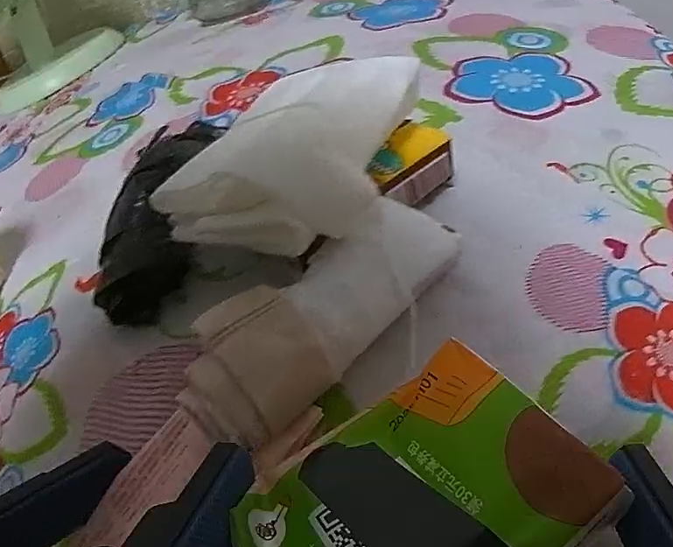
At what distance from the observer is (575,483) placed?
0.09 meters

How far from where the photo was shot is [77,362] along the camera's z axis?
0.620 feet

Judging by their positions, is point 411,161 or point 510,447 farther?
point 411,161

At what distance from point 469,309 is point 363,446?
68 mm

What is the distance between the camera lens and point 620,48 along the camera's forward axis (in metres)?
0.28

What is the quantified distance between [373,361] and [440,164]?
81 millimetres

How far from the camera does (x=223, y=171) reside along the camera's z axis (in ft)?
0.50

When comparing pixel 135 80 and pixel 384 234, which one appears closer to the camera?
pixel 384 234

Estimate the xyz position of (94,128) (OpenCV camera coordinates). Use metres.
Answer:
(-0.183, -0.108, 0.365)

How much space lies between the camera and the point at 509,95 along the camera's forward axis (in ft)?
0.83

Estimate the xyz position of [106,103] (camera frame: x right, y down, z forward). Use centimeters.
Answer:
(-19.2, -13.8, 39.9)

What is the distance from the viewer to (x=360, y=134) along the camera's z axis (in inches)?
6.33

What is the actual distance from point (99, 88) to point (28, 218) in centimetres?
20.1

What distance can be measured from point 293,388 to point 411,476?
0.05 metres

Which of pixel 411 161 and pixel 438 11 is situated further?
pixel 438 11

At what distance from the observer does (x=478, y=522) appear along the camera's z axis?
0.09 m

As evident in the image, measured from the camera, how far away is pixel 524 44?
0.993ft
